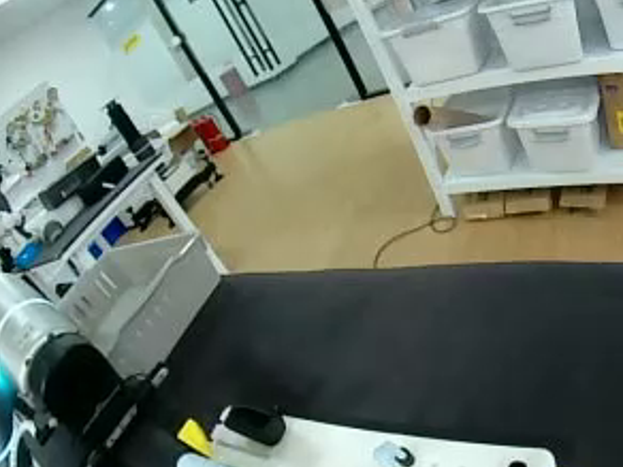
(1) Estimate depth: point (126, 167). (Unit: feet) Round it.
Solution: The camera sees point (126, 167) at a depth of 7 ft.
(2) Going by depth from the camera, is point (178, 167) the nearer one relative to point (41, 242)?
Solution: no
(3) I'm wondering how far point (41, 242) is from point (427, 288). (Unit: feet) Round it.
Solution: Straight-line distance, point (427, 288) to point (41, 242): 8 ft.
(4) Is point (272, 210) located more distant from the camera compared to point (427, 288)?
Solution: yes
(5) In the actual world, point (327, 154) is how far from point (374, 372) (feet)? Round it.
Solution: distance from point (327, 154) to point (374, 372) is roughly 9 ft
(6) Depth estimate for point (327, 154), please. (Unit: feet) Round it.
Solution: Point (327, 154) appears at a camera distance of 10 ft.
(7) In this image, is point (374, 372) over 2 ft away from the camera?
Solution: no
